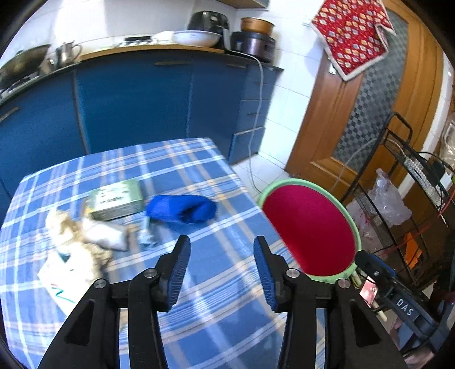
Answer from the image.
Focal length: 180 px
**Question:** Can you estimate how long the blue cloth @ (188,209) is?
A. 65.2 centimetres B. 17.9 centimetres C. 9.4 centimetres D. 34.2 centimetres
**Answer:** C.

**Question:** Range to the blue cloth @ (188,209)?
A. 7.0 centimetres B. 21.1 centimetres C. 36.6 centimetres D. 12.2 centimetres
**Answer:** B.

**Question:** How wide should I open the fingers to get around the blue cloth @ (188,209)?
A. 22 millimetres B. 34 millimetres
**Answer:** B.

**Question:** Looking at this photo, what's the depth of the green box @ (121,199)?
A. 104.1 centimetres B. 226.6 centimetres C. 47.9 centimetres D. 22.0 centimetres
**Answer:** D.

